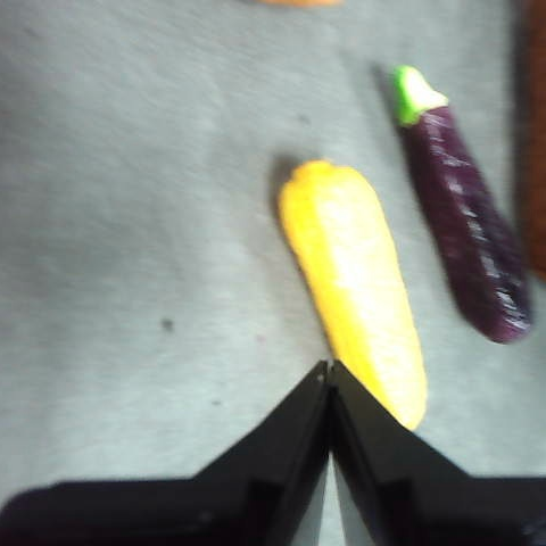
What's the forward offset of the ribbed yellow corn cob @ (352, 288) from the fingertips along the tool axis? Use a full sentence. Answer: Counting only the direction the gripper points, the ribbed yellow corn cob @ (352, 288) is ahead of the jaw tips by 4in.
